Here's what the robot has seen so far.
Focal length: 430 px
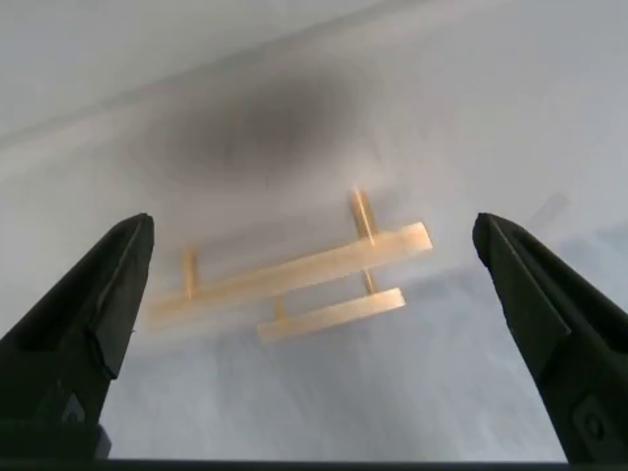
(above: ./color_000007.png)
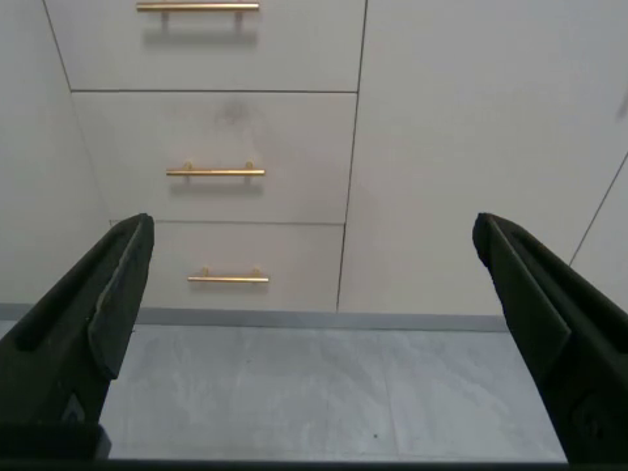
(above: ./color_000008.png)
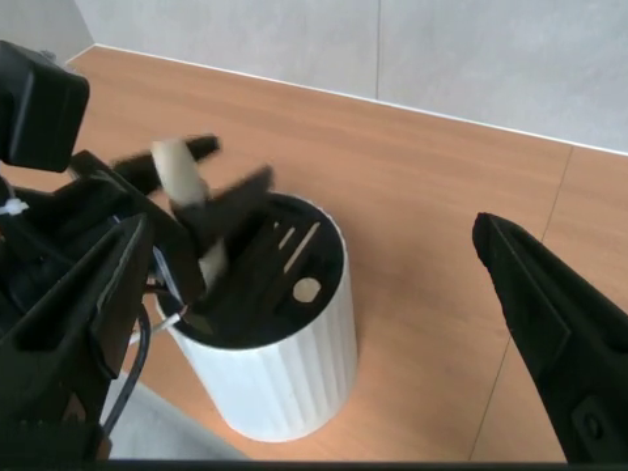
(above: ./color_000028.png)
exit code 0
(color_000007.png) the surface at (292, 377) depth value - 68.7 centimetres.
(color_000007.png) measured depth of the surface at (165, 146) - 19.0 centimetres.
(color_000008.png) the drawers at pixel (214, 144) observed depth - 67.4 centimetres.
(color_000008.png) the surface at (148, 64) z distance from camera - 59.1 centimetres.
